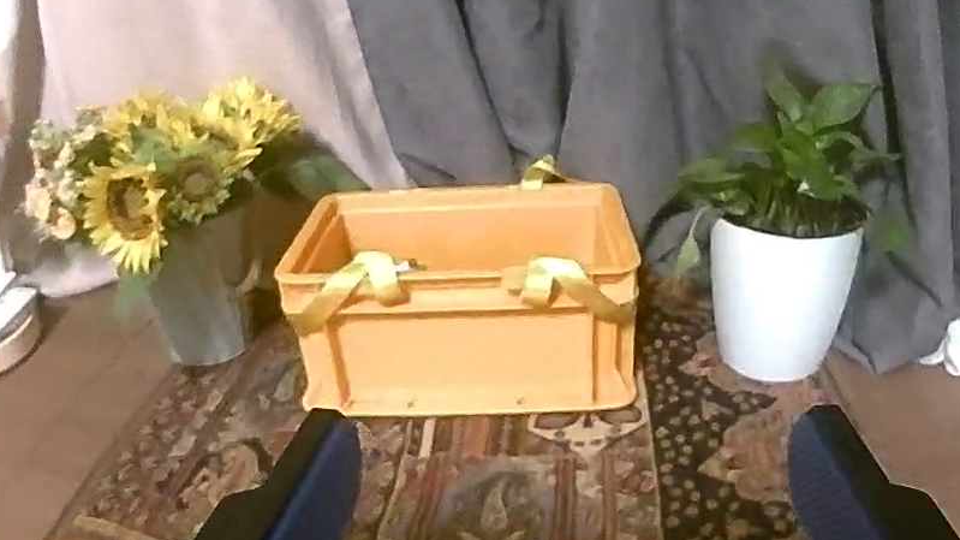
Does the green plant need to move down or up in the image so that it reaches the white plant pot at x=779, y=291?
Down.
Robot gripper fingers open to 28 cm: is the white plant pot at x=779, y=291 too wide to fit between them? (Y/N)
N.
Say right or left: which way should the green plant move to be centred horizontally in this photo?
Left.
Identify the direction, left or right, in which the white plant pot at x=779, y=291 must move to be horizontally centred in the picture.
Left.
